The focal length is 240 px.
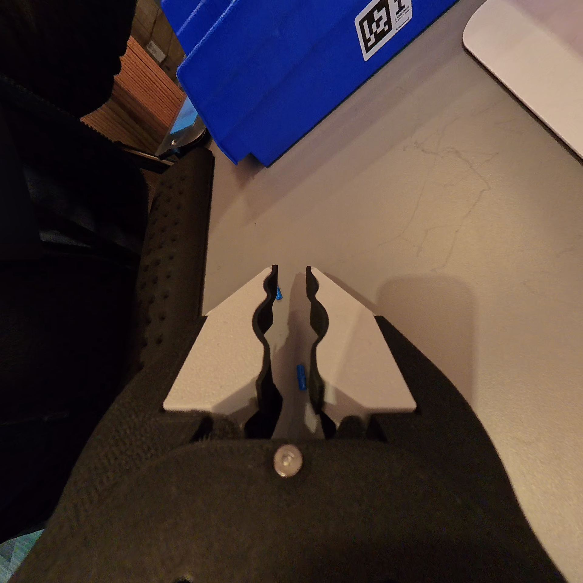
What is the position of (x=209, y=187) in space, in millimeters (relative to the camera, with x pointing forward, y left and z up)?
(288, 97, 122)

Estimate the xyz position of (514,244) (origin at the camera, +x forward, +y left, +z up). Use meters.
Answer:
(0.124, -0.113, 0.024)

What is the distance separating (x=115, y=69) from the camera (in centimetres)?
34.7

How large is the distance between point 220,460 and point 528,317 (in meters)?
0.141

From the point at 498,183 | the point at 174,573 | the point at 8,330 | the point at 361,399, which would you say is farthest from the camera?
the point at 8,330

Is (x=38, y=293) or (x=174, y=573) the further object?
(x=38, y=293)

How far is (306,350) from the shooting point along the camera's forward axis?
16.6cm

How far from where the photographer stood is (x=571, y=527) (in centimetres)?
8.9

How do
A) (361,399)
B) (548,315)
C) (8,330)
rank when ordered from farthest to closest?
(8,330) > (548,315) > (361,399)

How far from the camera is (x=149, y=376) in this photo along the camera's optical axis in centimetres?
7.0

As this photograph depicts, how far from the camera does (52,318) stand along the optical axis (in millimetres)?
200

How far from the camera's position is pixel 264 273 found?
0.400 feet

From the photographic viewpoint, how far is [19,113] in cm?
21.6

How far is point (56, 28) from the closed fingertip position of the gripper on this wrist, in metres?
0.397

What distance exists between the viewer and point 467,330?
123 mm

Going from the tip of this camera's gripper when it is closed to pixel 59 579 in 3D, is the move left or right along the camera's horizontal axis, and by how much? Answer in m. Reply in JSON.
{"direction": "left", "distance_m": 0.035}

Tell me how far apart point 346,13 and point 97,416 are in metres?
0.376

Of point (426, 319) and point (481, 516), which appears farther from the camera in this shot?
point (426, 319)

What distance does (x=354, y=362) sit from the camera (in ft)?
0.248

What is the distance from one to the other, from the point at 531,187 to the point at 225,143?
21.1 cm

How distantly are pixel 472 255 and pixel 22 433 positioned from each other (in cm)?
32.4

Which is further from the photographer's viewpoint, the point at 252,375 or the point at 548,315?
the point at 548,315

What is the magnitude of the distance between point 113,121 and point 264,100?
50.7 centimetres

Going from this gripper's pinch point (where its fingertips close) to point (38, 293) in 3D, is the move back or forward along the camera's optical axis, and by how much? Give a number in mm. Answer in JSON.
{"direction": "forward", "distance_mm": 43}

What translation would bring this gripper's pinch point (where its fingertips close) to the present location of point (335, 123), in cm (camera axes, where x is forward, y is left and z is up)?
(6.4, -3.9, 13.4)

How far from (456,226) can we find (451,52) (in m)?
0.142

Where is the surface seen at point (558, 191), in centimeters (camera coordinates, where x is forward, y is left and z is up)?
(12.1, -13.2, 4.9)
